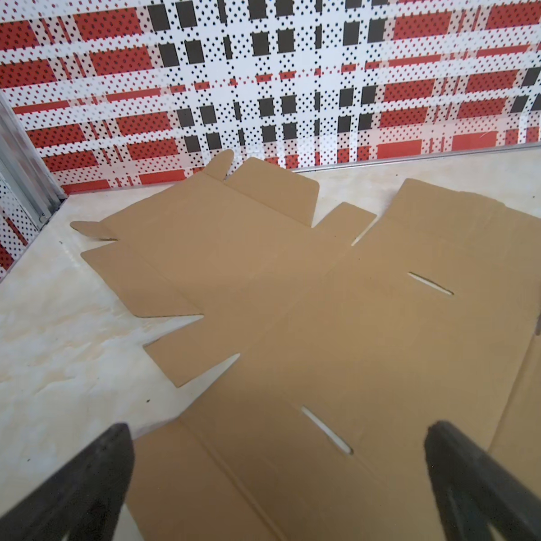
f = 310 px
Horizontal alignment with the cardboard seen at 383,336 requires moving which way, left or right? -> Right, judging by the image.
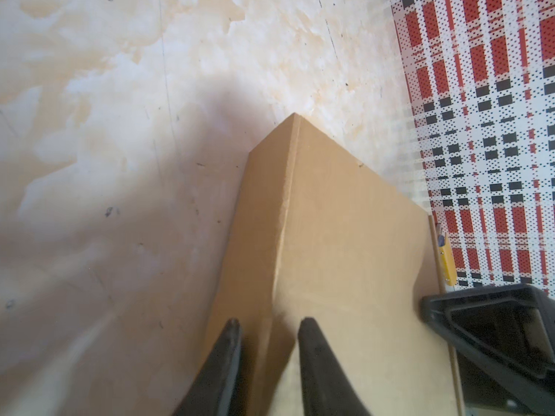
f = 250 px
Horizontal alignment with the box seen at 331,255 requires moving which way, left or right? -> Right, judging by the image.
